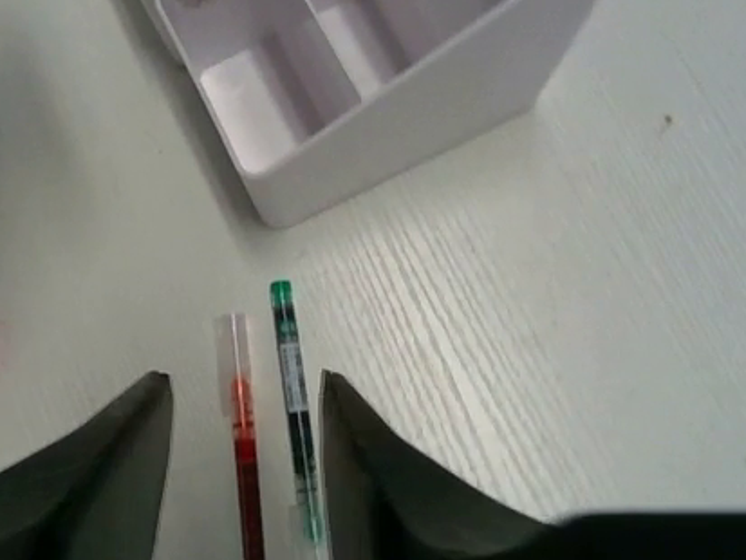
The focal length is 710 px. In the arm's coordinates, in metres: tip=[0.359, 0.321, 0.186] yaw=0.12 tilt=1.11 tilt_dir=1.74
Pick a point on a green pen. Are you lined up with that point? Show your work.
Green pen: pixel (295, 410)
Going straight down, the gripper lands at: (295, 432)
Offset right in the image: about 0.000 m
Offset up in the image: about 0.009 m
Image right, in the arm's axes = (cos(yaw), sin(yaw)) = (cos(0.12), sin(0.12)) = (0.993, 0.120)
Image up, in the arm's axes = (-sin(yaw), cos(yaw)) = (-0.120, 0.993)
Move = offset right * image right + offset up * image up = 0.000 * (0.993, 0.120) + 0.009 * (-0.120, 0.993) = (-0.001, 0.009) m
Target = tip + move = (0.359, 0.321) + (-0.001, 0.009) = (0.358, 0.330) m
Distance to move = sqrt((-0.001)^2 + 0.009^2) = 0.009 m
Lined up (within 0.02 m)? 0.009 < 0.02, so yes
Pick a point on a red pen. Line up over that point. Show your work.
Red pen: pixel (246, 481)
Going straight down, the gripper lands at: (295, 432)
Offset right in the image: about -0.021 m
Offset up in the image: about -0.021 m
Image right, in the arm's axes = (cos(yaw), sin(yaw)) = (cos(0.12), sin(0.12)) = (0.993, 0.120)
Image up, in the arm's axes = (-sin(yaw), cos(yaw)) = (-0.120, 0.993)
Move = offset right * image right + offset up * image up = -0.021 * (0.993, 0.120) + (-0.021) * (-0.120, 0.993) = (-0.018, -0.023) m
Target = tip + move = (0.359, 0.321) + (-0.018, -0.023) = (0.341, 0.298) m
Distance to move = sqrt((-0.018)^2 + (-0.023)^2) = 0.029 m
Already lined up (within 0.02 m)? 0.029 >= 0.02, so no
